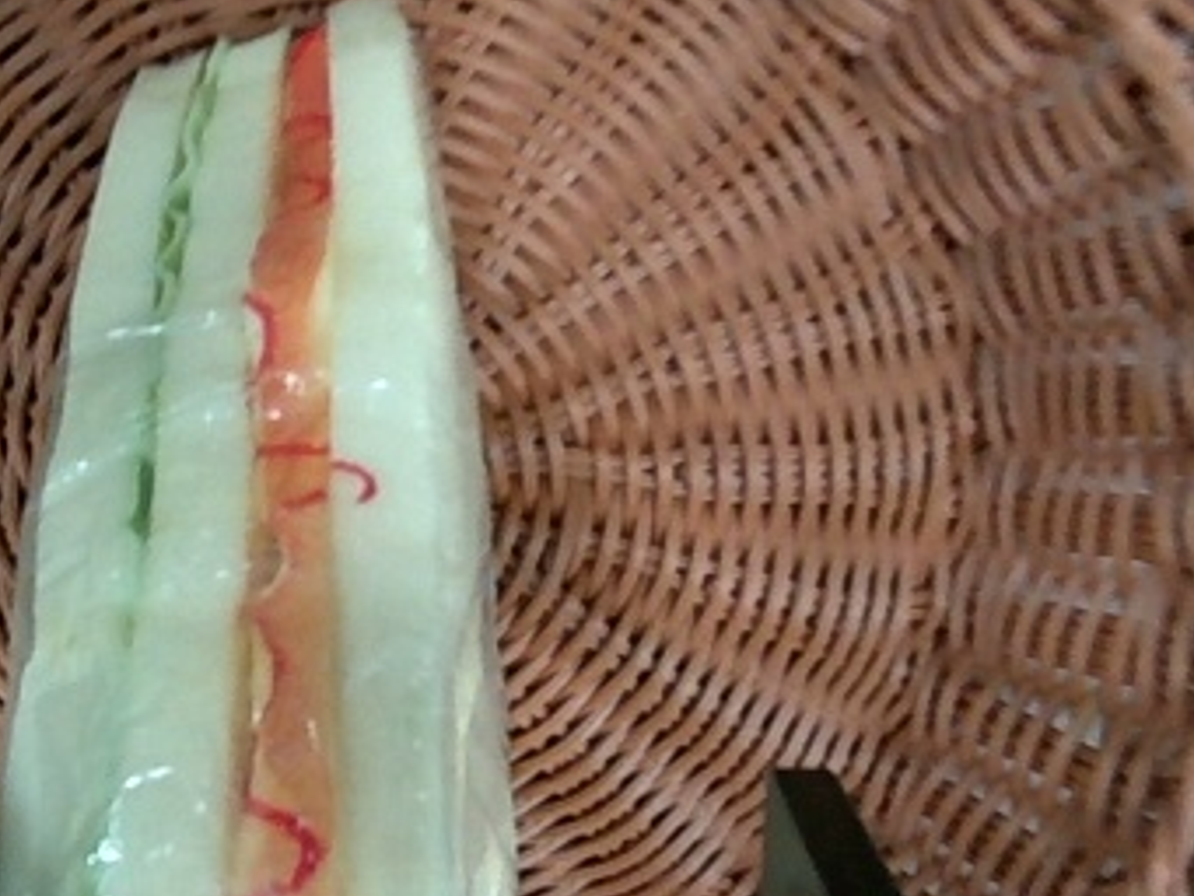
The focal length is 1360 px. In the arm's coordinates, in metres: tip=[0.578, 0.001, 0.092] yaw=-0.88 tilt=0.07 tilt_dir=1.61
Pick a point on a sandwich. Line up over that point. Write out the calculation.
Sandwich: at (267, 596)
Where the gripper would land: (377, 788)
Gap right in the image ≈ -0.010 m
Gap up in the image ≈ 0.027 m
Image right, in the arm's axes = (cos(yaw), sin(yaw)) = (cos(-0.88), sin(-0.88)) = (0.637, -0.771)
Image up, in the arm's axes = (-sin(yaw), cos(yaw)) = (0.771, 0.637)
Move = gap right × image right + gap up × image up = -0.010 × (0.637, -0.771) + 0.027 × (0.771, 0.637) = (0.014, 0.025) m
New position = tip + move = (0.578, 0.001) + (0.014, 0.025) = (0.592, 0.026) m
Length of the move = √(0.014² + 0.025²) = 0.029 m
Lined up before the move (within 0.02 m)? 0.029 ≥ 0.02, so no
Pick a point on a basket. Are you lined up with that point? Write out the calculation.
Basket: at (926, 372)
Where the gripper would land: (377, 788)
Gap right in the image ≈ 0.087 m
Gap up in the image ≈ 0.039 m
Image right, in the arm's axes = (cos(yaw), sin(yaw)) = (cos(-0.88), sin(-0.88)) = (0.637, -0.771)
Image up, in the arm's axes = (-sin(yaw), cos(yaw)) = (0.771, 0.637)
Move = gap right × image right + gap up × image up = 0.087 × (0.637, -0.771) + 0.039 × (0.771, 0.637) = (0.085, -0.042) m
New position = tip + move = (0.578, 0.001) + (0.085, -0.042) = (0.663, -0.041) m
Length of the move = √(0.085² + (-0.042)²) = 0.095 m
Lined up (within 0.02 m)? 0.095 ≥ 0.02, so no
